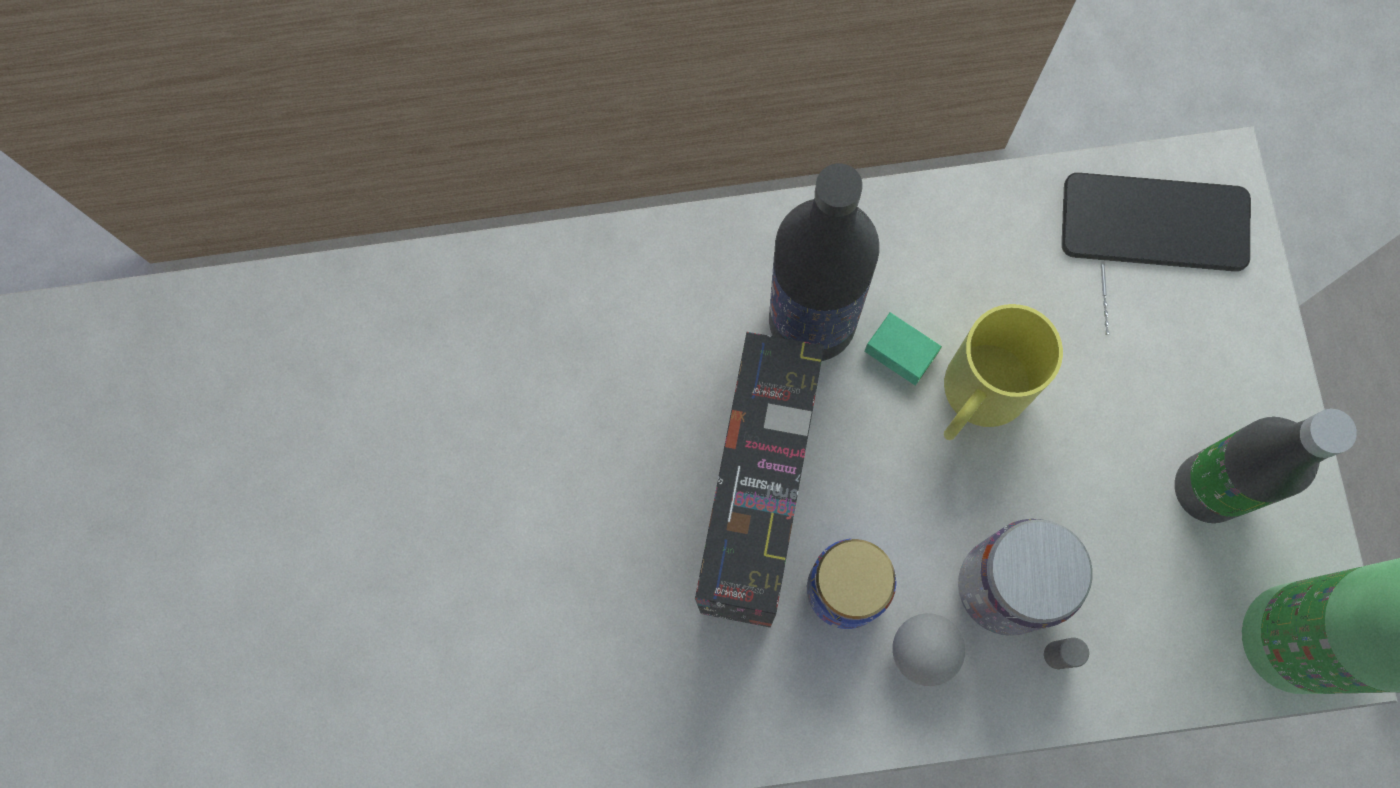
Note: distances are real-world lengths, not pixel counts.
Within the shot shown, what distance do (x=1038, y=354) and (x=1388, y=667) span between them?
0.347 metres

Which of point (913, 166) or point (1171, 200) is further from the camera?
point (913, 166)

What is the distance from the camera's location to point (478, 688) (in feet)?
3.513

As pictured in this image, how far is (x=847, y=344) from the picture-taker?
1120 millimetres

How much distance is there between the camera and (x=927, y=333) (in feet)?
3.706

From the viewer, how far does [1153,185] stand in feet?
3.761

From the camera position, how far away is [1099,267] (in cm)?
113.9

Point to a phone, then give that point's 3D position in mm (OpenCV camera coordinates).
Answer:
(1156, 221), at (395, -149, 1139)

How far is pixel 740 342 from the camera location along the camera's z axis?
1132 mm

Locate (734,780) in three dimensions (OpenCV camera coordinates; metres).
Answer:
(0.028, 0.308, 1.049)

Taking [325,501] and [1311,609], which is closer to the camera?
[1311,609]

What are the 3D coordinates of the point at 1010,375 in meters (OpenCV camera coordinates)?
(0.263, -0.016, 1.115)

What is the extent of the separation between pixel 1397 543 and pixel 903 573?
95.6cm

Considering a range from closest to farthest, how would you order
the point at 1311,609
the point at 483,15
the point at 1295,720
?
the point at 1311,609 → the point at 483,15 → the point at 1295,720

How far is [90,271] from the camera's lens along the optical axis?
2.058 metres

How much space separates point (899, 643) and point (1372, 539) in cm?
104.3

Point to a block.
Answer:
[902, 348]

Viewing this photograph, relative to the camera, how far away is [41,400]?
1.137m

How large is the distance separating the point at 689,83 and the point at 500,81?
0.807 feet
